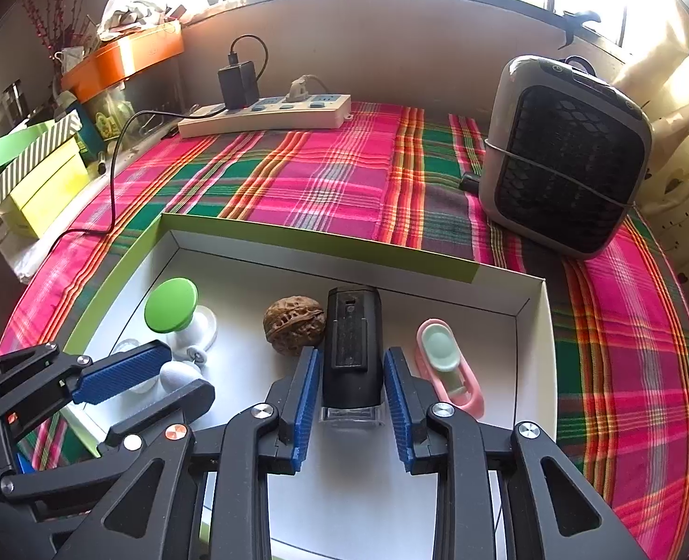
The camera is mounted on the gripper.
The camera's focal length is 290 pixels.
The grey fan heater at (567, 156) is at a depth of 0.126m.
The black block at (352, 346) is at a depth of 0.116m.
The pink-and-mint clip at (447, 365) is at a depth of 0.111m.
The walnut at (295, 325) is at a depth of 0.126m.
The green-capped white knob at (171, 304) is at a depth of 0.126m.
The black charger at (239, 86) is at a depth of 0.304m.
